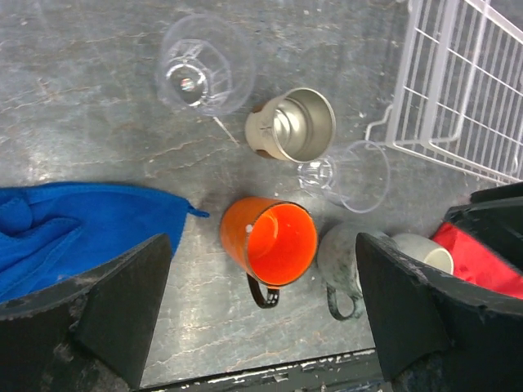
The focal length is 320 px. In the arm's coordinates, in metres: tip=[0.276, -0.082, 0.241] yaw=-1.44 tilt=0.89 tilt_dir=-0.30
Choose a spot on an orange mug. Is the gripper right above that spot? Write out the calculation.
Orange mug: at (267, 234)
Spot straight below the gripper: (168, 197)
Offset right in the picture ≈ 0.121 m
Offset up in the picture ≈ -0.053 m
Picture right, in the arm's axes = (cos(yaw), sin(yaw)) = (cos(-1.44), sin(-1.44)) = (0.130, -0.991)
Picture up, in the arm's axes = (-sin(yaw), cos(yaw)) = (0.991, 0.130)
Move = offset right × picture right + offset up × picture up = 0.121 × (0.130, -0.991) + (-0.053) × (0.991, 0.130) = (-0.037, -0.127) m
Goal = tip + move = (0.276, -0.082) + (-0.037, -0.127) = (0.239, -0.209) m
Distance to move = √((-0.037)² + (-0.127)²) = 0.132 m
Lined up (within 0.02 m)? 0.132 ≥ 0.02, so no
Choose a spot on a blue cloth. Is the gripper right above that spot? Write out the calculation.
Blue cloth: at (62, 229)
Spot straight below the gripper: (168, 197)
Offset right in the picture ≈ -0.099 m
Offset up in the picture ≈ -0.025 m
Picture right, in the arm's axes = (cos(yaw), sin(yaw)) = (cos(-1.44), sin(-1.44)) = (0.130, -0.991)
Picture up, in the arm's axes = (-sin(yaw), cos(yaw)) = (0.991, 0.130)
Move = offset right × picture right + offset up × picture up = -0.099 × (0.130, -0.991) + (-0.025) × (0.991, 0.130) = (-0.038, 0.095) m
Goal = tip + move = (0.276, -0.082) + (-0.038, 0.095) = (0.238, 0.013) m
Distance to move = √((-0.038)² + 0.095²) = 0.102 m
Lined up (within 0.02 m)? 0.102 ≥ 0.02, so no
